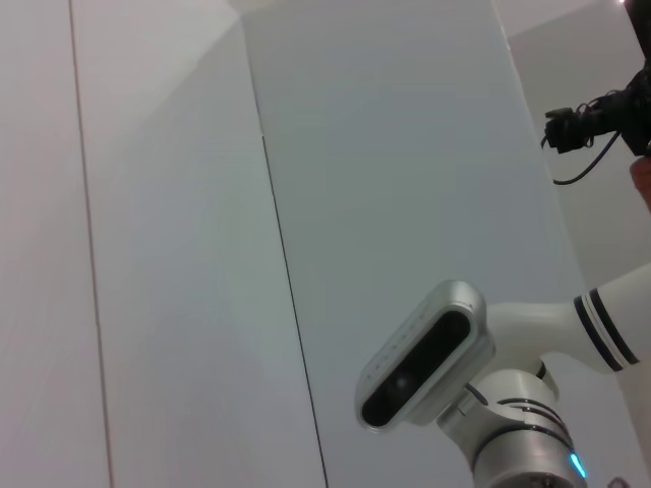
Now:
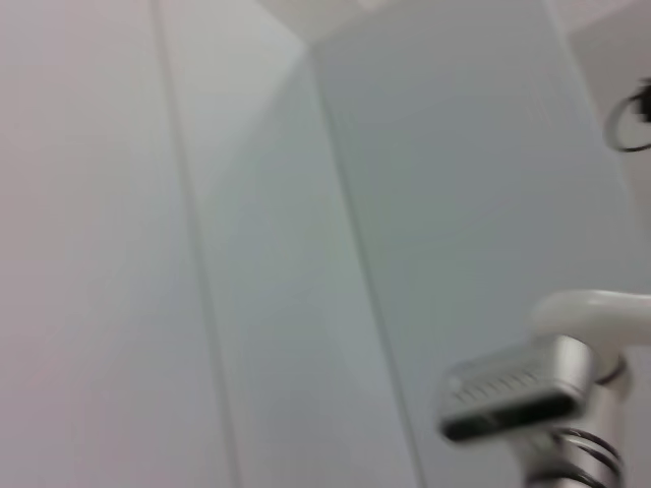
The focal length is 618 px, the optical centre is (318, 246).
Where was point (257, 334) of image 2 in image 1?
[157, 313]
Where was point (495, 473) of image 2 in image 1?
[407, 468]
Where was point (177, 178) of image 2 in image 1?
[70, 132]
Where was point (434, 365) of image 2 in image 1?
[351, 355]
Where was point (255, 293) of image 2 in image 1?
[158, 268]
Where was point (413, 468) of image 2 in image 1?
[323, 462]
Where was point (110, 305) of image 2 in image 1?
out of view
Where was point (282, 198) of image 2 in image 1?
[196, 169]
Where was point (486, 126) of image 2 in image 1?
[416, 110]
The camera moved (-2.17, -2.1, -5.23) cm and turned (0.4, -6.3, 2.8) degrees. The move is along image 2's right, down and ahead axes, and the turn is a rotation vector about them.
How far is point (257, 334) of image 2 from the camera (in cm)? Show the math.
Match in image 1: (157, 313)
Lens distortion: small
Without the rotation = (157, 313) rotated by (-0.4, 6.3, -2.8) degrees = (231, 322)
Disparity in x = 231 − 257 = -26 px
Pixels from centre = 231 − 318 = -87 px
Depth = (focal length × move right − pixels from centre × move ahead) ÷ disparity = (618 × (-2.17) − (-87) × (-5.23)) ÷ (-26) = (-1341.06 − 455.01) ÷ (-26) = -1796.07 ÷ (-26) = 69.1 cm
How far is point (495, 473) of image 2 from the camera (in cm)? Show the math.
Match in image 1: (407, 468)
Lens distortion: small
Without the rotation = (407, 468) rotated by (-0.4, 6.3, -2.8) degrees = (489, 472)
Disparity in x = 489 − 495 = -6 px, too small to triangulate
Depth ≈ 82.9 cm
